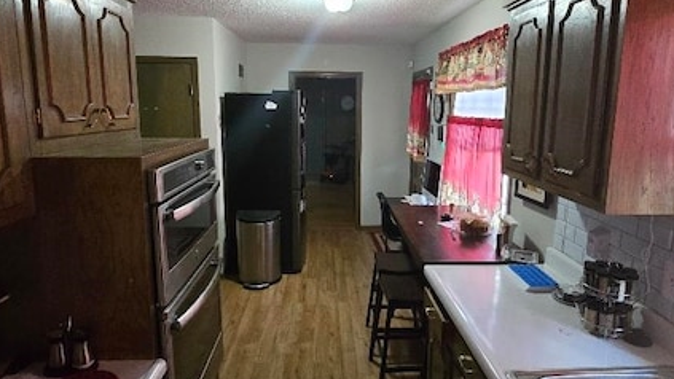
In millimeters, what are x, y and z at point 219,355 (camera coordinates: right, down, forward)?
(-566, 796, 2131)

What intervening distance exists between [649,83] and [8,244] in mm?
1877

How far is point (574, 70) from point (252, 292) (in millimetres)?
3198

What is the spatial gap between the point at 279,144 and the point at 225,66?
950mm

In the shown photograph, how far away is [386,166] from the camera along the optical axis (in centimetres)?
552

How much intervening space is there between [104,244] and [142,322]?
0.89 feet

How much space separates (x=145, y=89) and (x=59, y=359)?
2.92 m

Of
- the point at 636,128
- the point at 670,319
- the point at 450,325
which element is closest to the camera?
the point at 636,128

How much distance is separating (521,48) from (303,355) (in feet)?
7.37

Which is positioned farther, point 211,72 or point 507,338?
point 211,72

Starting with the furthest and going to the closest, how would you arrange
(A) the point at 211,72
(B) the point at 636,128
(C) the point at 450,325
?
(A) the point at 211,72
(C) the point at 450,325
(B) the point at 636,128

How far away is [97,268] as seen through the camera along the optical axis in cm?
132

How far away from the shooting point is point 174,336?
4.82 ft

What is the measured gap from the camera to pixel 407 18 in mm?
3618

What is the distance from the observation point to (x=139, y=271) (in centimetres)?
133

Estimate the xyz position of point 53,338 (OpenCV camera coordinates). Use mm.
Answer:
(-824, 431, 1290)

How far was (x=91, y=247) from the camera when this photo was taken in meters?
1.30

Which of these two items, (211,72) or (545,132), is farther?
(211,72)

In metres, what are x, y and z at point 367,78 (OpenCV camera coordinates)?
(0.37, -1.36, 5.29)

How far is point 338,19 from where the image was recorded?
3726mm

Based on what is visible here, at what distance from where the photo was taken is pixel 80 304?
4.43 ft

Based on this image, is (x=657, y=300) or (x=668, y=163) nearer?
(x=668, y=163)

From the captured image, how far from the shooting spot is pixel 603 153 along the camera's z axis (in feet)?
4.08
